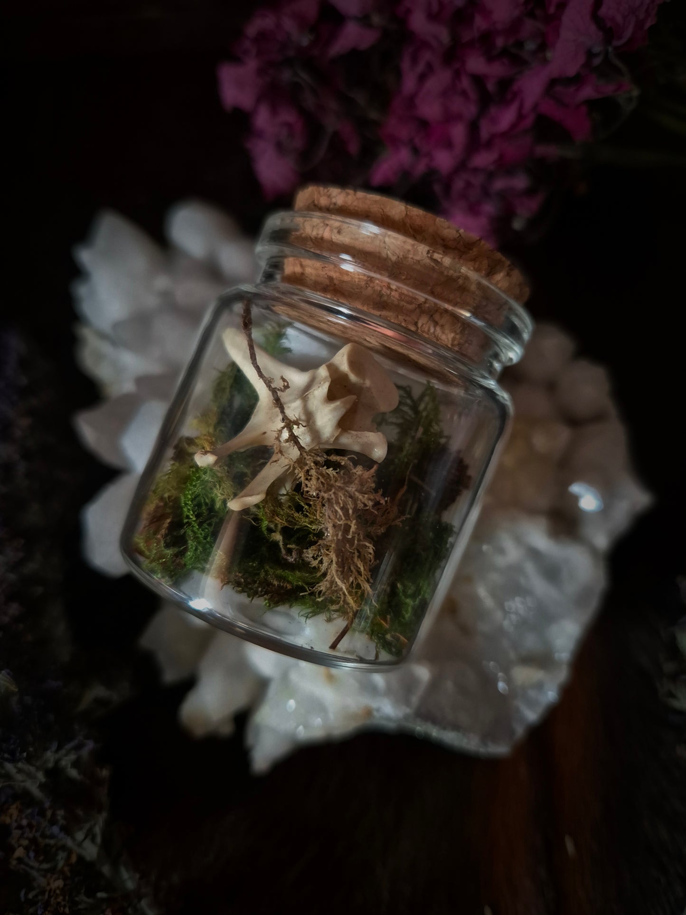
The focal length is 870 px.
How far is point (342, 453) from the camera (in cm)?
11.5
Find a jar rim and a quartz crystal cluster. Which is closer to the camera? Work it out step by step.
Jar rim: pixel (371, 271), depth ≈ 11.5 cm
Quartz crystal cluster: pixel (490, 581), depth ≈ 15.2 cm
Comparison: 11.5 < 15.2
Closer: jar rim
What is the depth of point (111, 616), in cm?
15.0
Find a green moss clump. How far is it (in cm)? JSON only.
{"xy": [300, 514], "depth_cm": 11.3}
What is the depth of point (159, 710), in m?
0.15
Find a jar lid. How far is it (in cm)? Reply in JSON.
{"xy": [401, 267], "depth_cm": 11.5}
